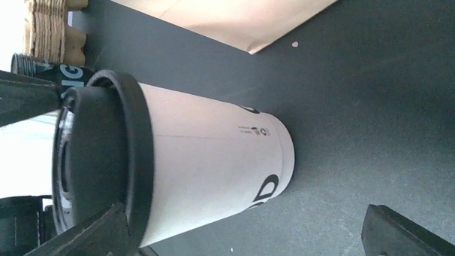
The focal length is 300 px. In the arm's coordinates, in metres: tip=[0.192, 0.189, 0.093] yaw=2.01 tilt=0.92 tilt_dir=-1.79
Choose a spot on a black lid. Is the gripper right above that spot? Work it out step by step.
Black lid: at (103, 139)
Going straight down, the gripper lands at: (364, 186)
Gap right in the image ≈ -0.042 m
Gap up in the image ≈ 0.026 m
Image right, in the arm's axes = (cos(yaw), sin(yaw)) = (cos(2.01), sin(2.01)) = (-0.425, 0.905)
Image up, in the arm's axes = (-sin(yaw), cos(yaw)) = (-0.905, -0.425)
Move = gap right × image right + gap up × image up = -0.042 × (-0.425, 0.905) + 0.026 × (-0.905, -0.425) = (-0.006, -0.049) m
New position = tip + move = (0.192, 0.189) + (-0.006, -0.049) = (0.186, 0.140) m
Distance to move = √((-0.006)² + (-0.049)²) = 0.049 m
Lined up (within 0.02 m)? 0.049 ≥ 0.02, so no
